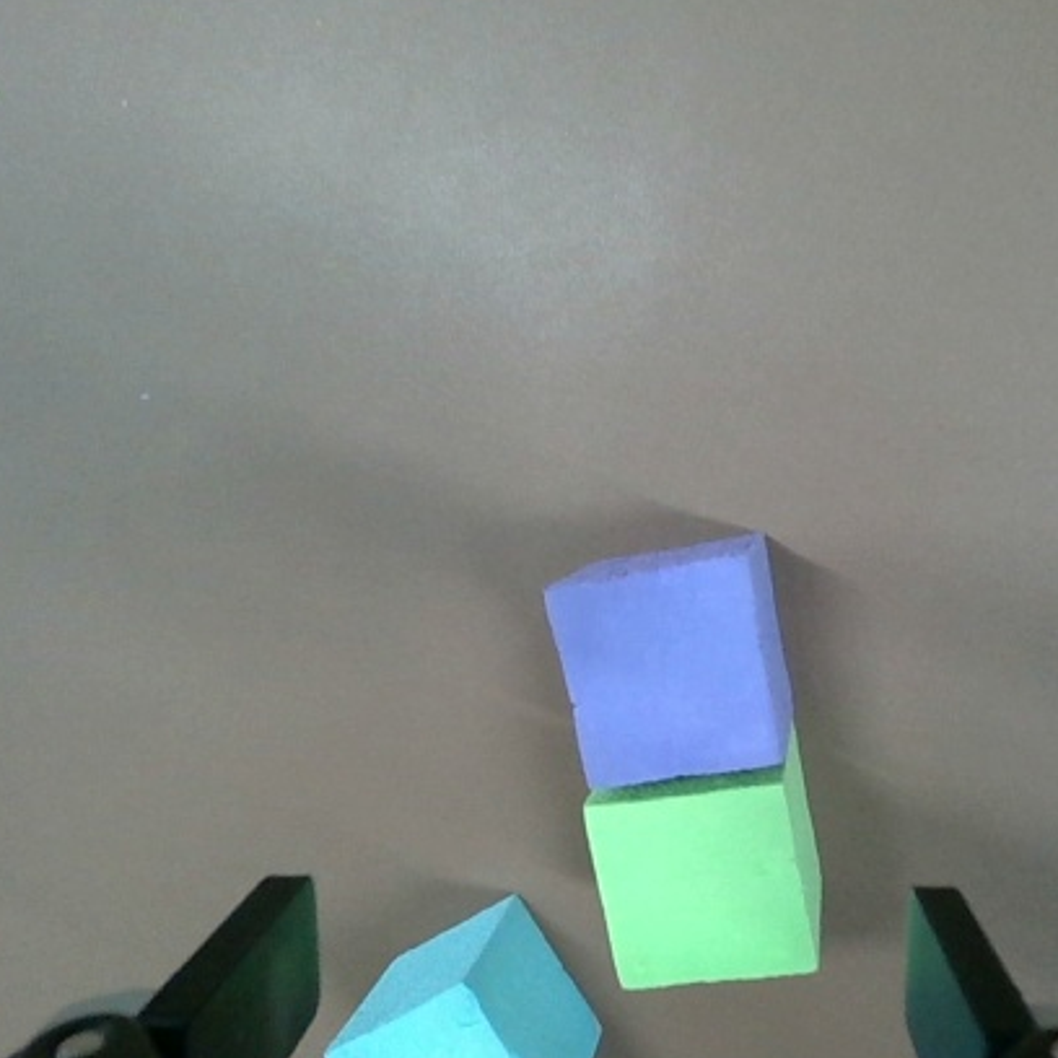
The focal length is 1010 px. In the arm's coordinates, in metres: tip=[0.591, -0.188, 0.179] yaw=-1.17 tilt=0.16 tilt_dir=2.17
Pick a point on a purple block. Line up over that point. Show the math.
Purple block: pixel (665, 636)
Where the gripper would land: (708, 723)
Gap right in the picture ≈ -0.012 m
Gap up in the picture ≈ 0.025 m
Picture right, in the arm's axes = (cos(yaw), sin(yaw)) = (cos(-1.17), sin(-1.17)) = (0.390, -0.921)
Picture up, in the arm's axes = (-sin(yaw), cos(yaw)) = (0.921, 0.390)
Move = gap right × picture right + gap up × picture up = -0.012 × (0.390, -0.921) + 0.025 × (0.921, 0.390) = (0.018, 0.021) m
New position = tip + move = (0.591, -0.188) + (0.018, 0.021) = (0.609, -0.167) m
Distance to move = √(0.018² + 0.021²) = 0.028 m
Lined up to begin with (within 0.02 m)? 0.028 ≥ 0.02, so no
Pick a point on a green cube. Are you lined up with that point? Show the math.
Green cube: pixel (706, 859)
Where the gripper would land: (708, 723)
Gap right in the picture ≈ -0.001 m
Gap up in the picture ≈ -0.042 m
Picture right, in the arm's axes = (cos(yaw), sin(yaw)) = (cos(-1.17), sin(-1.17)) = (0.390, -0.921)
Picture up, in the arm's axes = (-sin(yaw), cos(yaw)) = (0.921, 0.390)
Move = gap right × picture right + gap up × picture up = -0.001 × (0.390, -0.921) + (-0.042) × (0.921, 0.390) = (-0.039, -0.015) m
New position = tip + move = (0.591, -0.188) + (-0.039, -0.015) = (0.552, -0.203) m
Distance to move = √((-0.039)² + (-0.015)²) = 0.042 m
Lined up (within 0.02 m)? 0.042 ≥ 0.02, so no
